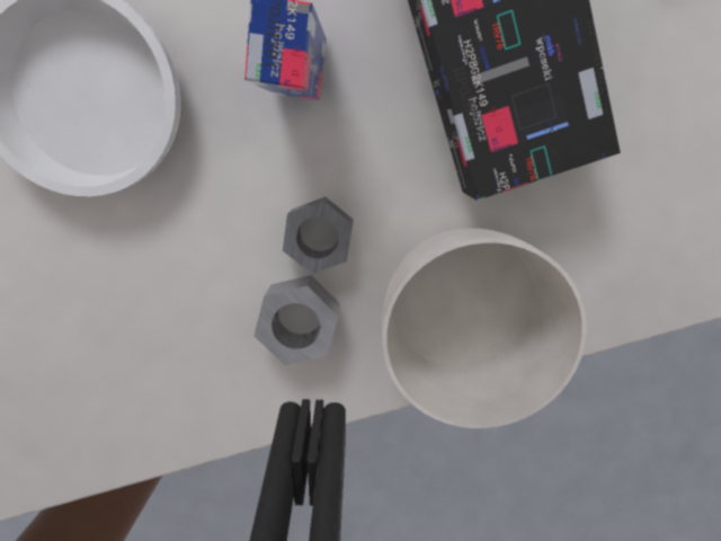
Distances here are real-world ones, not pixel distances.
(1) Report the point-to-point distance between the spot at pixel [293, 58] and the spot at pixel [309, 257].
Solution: 99 mm.
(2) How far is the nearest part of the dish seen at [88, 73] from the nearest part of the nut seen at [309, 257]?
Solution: 63 mm.
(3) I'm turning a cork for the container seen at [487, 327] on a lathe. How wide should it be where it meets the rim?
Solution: 85 mm.
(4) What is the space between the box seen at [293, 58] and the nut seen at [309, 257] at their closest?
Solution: 46 mm.
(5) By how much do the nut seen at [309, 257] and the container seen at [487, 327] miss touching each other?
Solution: 24 mm.
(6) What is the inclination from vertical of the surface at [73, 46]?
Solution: 90°.
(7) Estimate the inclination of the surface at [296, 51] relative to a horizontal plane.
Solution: 0°.
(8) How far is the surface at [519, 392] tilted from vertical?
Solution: 3°.
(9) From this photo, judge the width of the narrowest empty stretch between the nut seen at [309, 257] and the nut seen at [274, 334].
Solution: 5 mm.
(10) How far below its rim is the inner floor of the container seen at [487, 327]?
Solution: 49 mm.
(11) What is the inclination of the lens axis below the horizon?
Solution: 75°.
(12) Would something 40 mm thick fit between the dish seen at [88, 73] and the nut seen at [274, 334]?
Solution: Yes.
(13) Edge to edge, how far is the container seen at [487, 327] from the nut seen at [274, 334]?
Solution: 22 mm.
